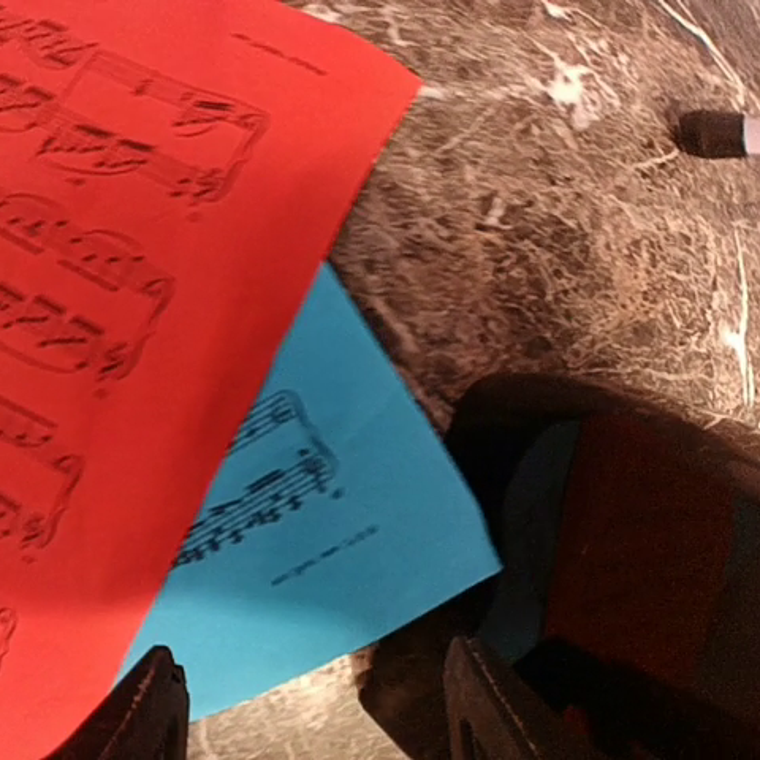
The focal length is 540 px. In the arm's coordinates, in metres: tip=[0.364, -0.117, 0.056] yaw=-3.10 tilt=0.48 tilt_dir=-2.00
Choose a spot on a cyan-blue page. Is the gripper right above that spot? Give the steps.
Cyan-blue page: at (320, 521)
Spot straight below the gripper: (289, 608)
Offset right in the picture ≈ 0.008 m
Offset up in the picture ≈ 0.022 m
Picture right, in the arm's axes = (cos(yaw), sin(yaw)) = (cos(-3.10), sin(-3.10)) = (-0.999, -0.042)
Picture up, in the arm's axes = (-sin(yaw), cos(yaw)) = (0.042, -0.999)
Move = offset right × picture right + offset up × picture up = 0.008 × (-0.999, -0.042) + 0.022 × (0.042, -0.999) = (-0.007, -0.022) m
Target = tip + move = (0.364, -0.117) + (-0.007, -0.022) = (0.357, -0.139) m
Distance to move = √((-0.007)² + (-0.022)²) = 0.023 m
Lined up (within 0.02 m)? 0.023 ≥ 0.02, so no
